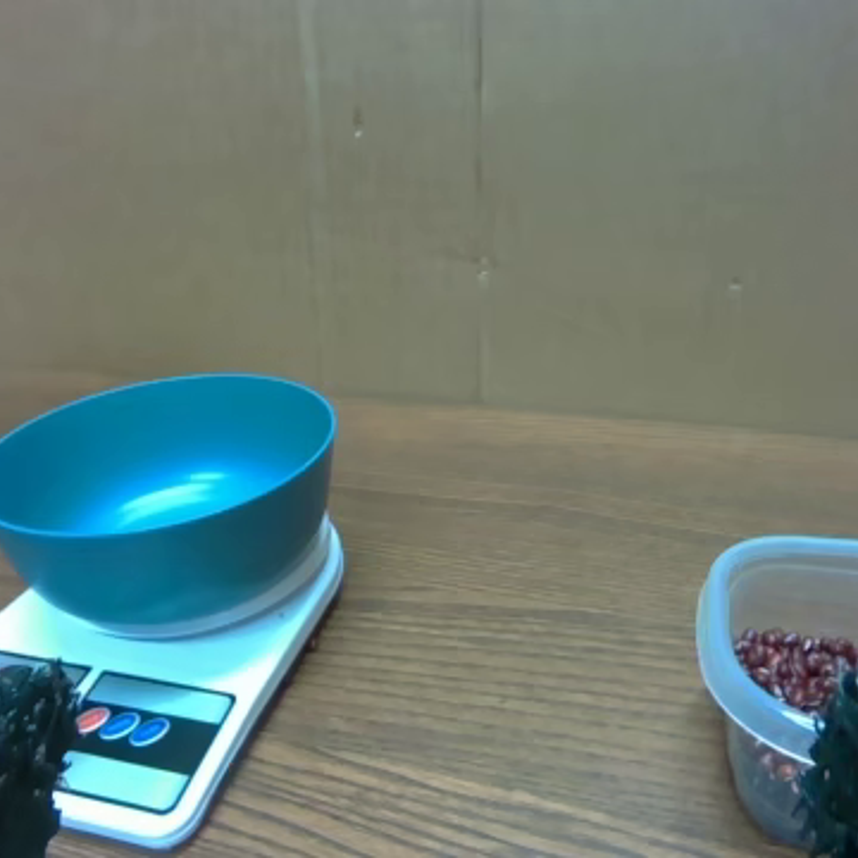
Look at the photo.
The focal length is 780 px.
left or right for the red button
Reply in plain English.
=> To bring the tool in line with the red button, nudge it left.
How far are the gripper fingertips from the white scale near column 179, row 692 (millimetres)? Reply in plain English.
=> Straight-line range from the fingertips to the white scale: 274mm.
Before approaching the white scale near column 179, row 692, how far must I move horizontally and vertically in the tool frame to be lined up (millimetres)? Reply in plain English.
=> To center the white scale near column 179, row 692 on the tool axis, the gripper moves 117mm left and 170mm down.
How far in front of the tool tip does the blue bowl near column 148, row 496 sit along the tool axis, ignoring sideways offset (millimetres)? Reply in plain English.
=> Measured along the approach axis, the fingertips are short of the blue bowl by 305mm.
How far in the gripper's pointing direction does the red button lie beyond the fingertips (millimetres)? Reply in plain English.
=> In the pointing direction, the distance still to close between the jaws and the red button is 170mm.
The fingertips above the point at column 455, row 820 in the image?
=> Yes.
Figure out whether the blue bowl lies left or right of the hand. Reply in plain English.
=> To line up with the blue bowl, the gripper must shift left.
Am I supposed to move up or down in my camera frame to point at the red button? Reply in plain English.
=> Judging by the wrist camera, the tool tip reaches alignment with the red button by moving down.
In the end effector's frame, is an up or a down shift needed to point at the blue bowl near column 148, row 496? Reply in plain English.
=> For pointing at the blue bowl near column 148, row 496, the required vertical shift in the gripper frame is down.
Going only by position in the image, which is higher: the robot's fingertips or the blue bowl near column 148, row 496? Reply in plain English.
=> In the image, the blue bowl near column 148, row 496 appears higher than the robot's fingertips.
